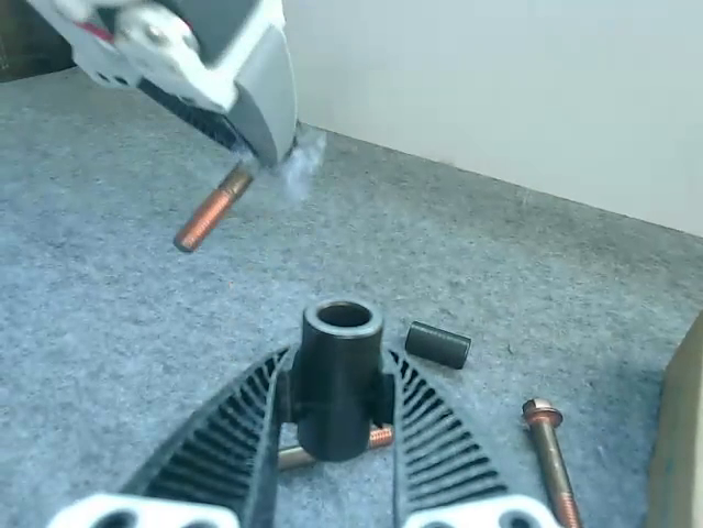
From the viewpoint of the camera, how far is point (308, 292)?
323 millimetres

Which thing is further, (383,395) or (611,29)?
(611,29)

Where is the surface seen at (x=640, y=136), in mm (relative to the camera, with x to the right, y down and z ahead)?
(222, -102, 400)

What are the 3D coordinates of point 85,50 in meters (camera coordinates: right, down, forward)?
(-0.084, -0.064, 0.149)

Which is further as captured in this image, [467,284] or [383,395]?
[467,284]

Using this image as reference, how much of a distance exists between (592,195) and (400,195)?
0.557 feet

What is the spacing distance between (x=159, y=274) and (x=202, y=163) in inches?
6.51

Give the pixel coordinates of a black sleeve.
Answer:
[343,328]

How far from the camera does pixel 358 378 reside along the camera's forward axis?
0.115 meters

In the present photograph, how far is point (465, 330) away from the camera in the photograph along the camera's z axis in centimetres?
30.5

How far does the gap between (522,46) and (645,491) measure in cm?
33.7

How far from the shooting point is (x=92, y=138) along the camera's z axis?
0.488 meters

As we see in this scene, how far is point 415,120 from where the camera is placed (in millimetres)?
490

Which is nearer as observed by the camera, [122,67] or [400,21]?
[122,67]

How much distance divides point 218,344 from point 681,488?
227 millimetres

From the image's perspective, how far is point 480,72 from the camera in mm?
437

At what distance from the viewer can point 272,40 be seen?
0.479 ft

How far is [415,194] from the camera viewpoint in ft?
1.443
